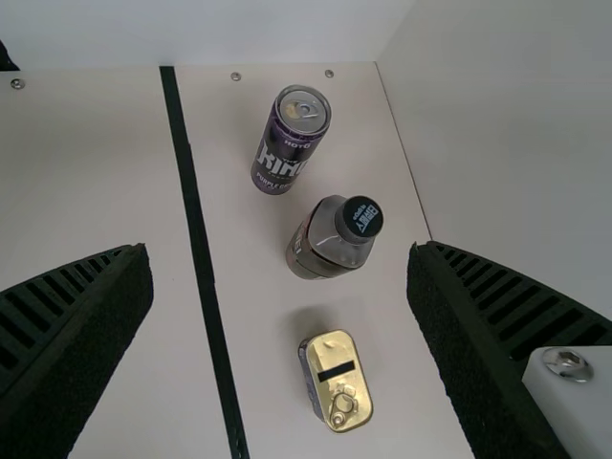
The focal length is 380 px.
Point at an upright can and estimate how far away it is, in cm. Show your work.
Position in the image: (289, 143)
Opposite edges: (263, 132), (314, 149)
Span in pixels = sqrt((314 - 263)^2 + (149 - 132)^2) = 54 px
Real span: about 5.5 cm
Depth = focal length * real span / span in pixels = 380 * 5.5 / 54 = 38.7 cm
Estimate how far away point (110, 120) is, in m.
0.453
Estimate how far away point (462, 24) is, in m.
0.427
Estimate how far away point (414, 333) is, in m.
0.487
